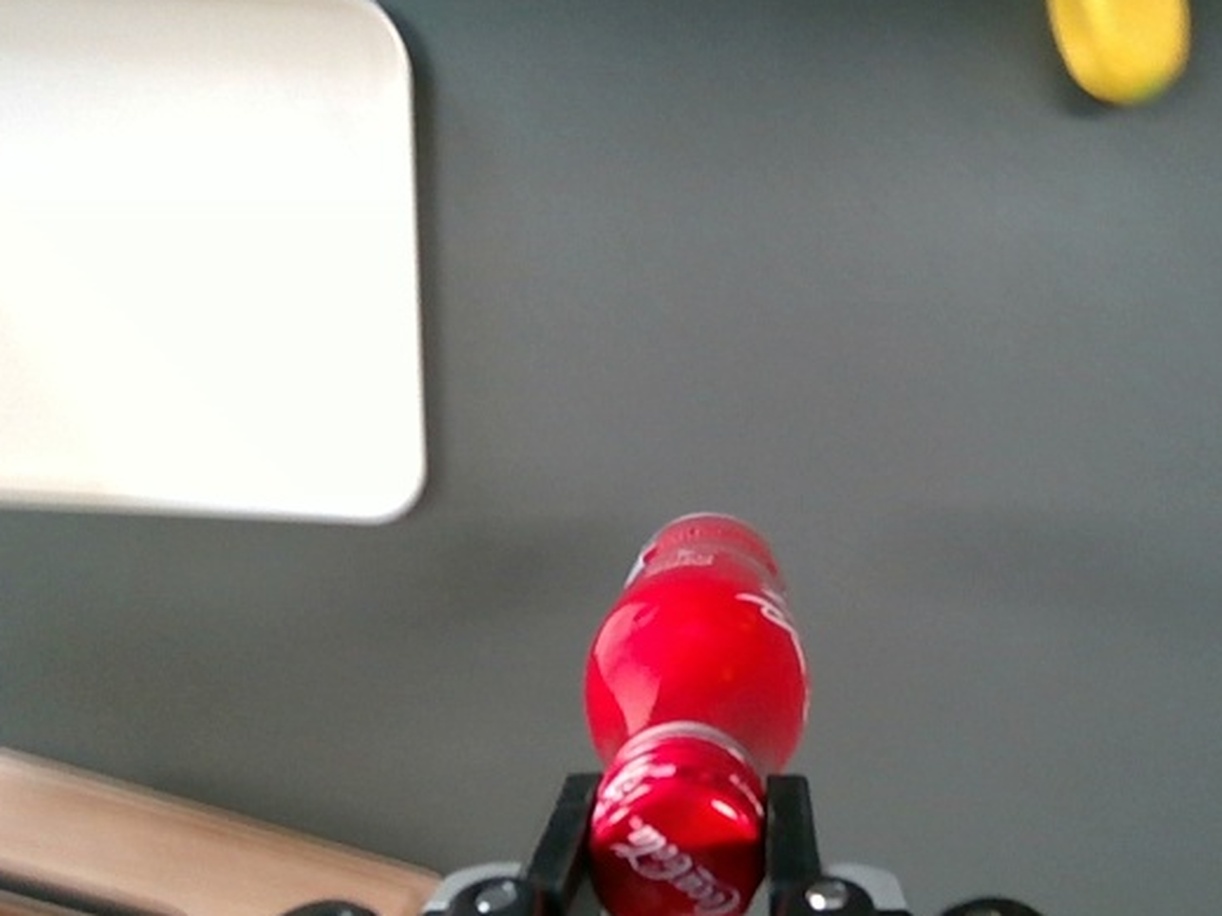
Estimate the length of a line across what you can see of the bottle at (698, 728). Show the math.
Actual size ≈ 4.2 cm
Edge pixels: (589, 728), (801, 728)
Apparent size = 801 - 589 = 212 px
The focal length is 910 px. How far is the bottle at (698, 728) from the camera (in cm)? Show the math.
Distance from the camera = focal length · actual size / apparent size = 910 · 4.2 / 212 = 18.0 cm
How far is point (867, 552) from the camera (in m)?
0.522
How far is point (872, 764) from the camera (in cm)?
55.7
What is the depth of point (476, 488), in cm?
50.8
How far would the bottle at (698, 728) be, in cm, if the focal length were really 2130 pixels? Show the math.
Distance from the camera = focal length · actual size / apparent size = 2130 · 4.2 / 212 = 42.2 cm
